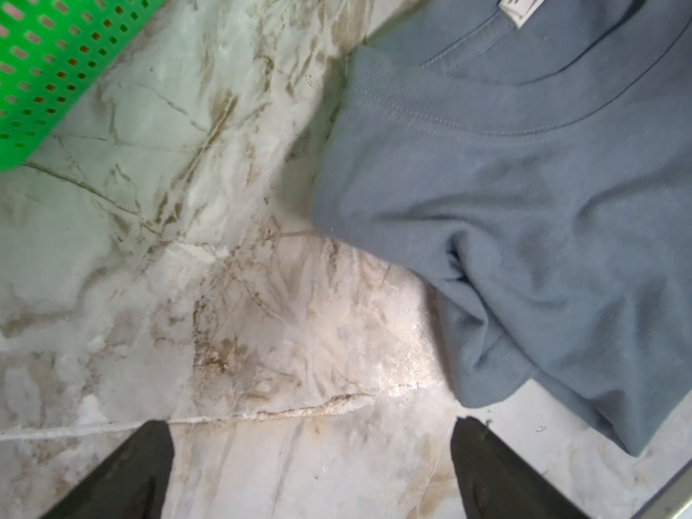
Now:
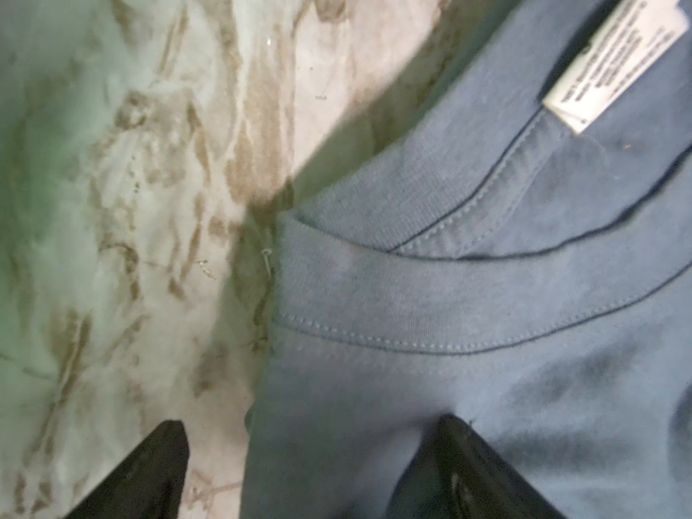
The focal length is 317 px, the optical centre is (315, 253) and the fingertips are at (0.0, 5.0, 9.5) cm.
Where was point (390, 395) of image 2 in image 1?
[405, 139]
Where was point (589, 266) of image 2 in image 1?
[524, 101]
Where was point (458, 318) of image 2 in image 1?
[447, 106]
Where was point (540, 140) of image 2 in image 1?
[497, 25]
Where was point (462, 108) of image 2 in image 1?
[455, 0]
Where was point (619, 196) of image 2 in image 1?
[541, 64]
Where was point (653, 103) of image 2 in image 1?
[561, 19]
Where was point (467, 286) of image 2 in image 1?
[452, 90]
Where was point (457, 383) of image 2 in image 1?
[445, 141]
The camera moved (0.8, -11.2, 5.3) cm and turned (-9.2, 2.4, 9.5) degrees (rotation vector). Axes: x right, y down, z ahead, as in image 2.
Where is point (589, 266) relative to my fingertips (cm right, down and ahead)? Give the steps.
Match in image 1: (524, 101)
Lens distortion: small
With the camera's turn undone = (524, 101) rotated by (9.2, -2.4, -9.5) degrees = (492, 2)
Disparity in y = 2 - 266 = -264 px
Pixels from centre = 2 - 253 = -251 px
Depth = (focal length * move down - pixels from centre * move ahead) / disparity = (317 * (-11.2) - (-251) * 5.3) / (-264) = (-3550.4 - (-1330.3)) / (-264) = -2220.1 / (-264) = 8.4 cm
Right of the camera = (x - centre x) * depth / focal length = (589 - 315) * 8.4 / 317 = 7.3 cm
Down from the camera = (y - centre y) * depth / focal length = (266 - 253) * 8.4 / 317 = 0.3 cm
Offset = (right, down, depth) - fingertips = (7.3, 0.3, 8.4) - (0.0, 5.0, 9.5) = (7.3, -4.7, -1.1) cm
Is that point where the fingertips would close? no
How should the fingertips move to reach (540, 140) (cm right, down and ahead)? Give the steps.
Match in image 1: (497, 25)
Lens distortion: small, but non-square pixels can throw off triangulation
Depth by eye: about 8.2 cm
Right of the camera = (x - centre x) * depth / focal length = (540 - 315) * 8.2 / 317 = 5.8 cm
Down from the camera = (y - centre y) * depth / focal length = (140 - 253) * 8.2 / 317 = -2.9 cm
Offset = (right, down, depth) - fingertips = (5.8, -2.9, 8.2) - (0.0, 5.0, 9.5) = (5.8, -7.9, -1.3) cm
Is that point where the fingertips would close? no
